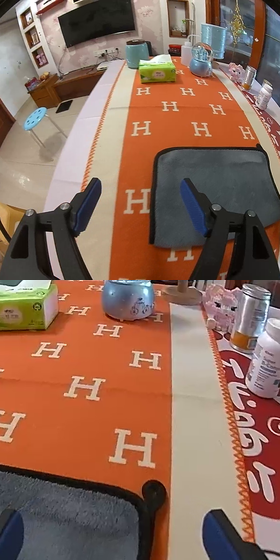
The spot at pixel column 78, row 290 sits 67 cm from the camera.
In this image, the depth of the white pill bottle at column 272, row 359 is roughly 34 cm.
The camera is separated from the spot at pixel column 262, row 440 by 32 cm.
Measured from the camera, the can at column 251, row 316 sits behind the spot at pixel column 268, row 533 by 21 cm.
Straight-line distance, the can at column 251, row 316 to the white pill bottle at column 272, row 359: 14 cm.
A string stretched from the spot at pixel column 78, row 290 to the spot at pixel column 48, row 426 would measure 49 cm.
Seen from the camera, the spot at pixel column 209, row 444 lies at a depth of 30 cm.
Straight-line distance, the spot at pixel column 262, row 440 to the spot at pixel column 209, row 444: 7 cm.
